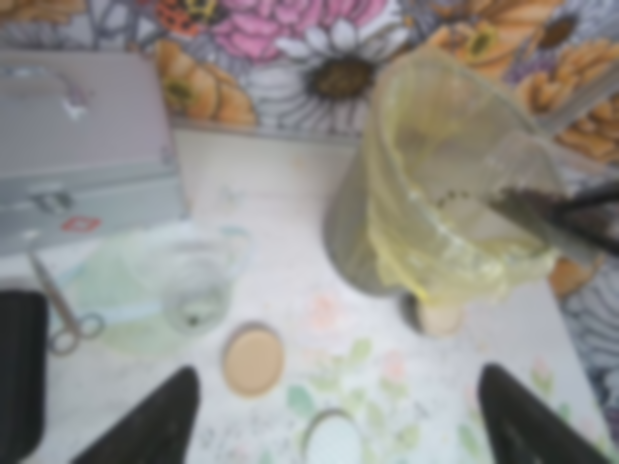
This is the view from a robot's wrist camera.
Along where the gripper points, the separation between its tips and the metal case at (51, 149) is 23 cm.
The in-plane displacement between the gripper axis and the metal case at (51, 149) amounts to 30 cm to the left and 2 cm up.
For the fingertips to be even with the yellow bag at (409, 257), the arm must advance 19 cm.
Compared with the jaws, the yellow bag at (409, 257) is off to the right.
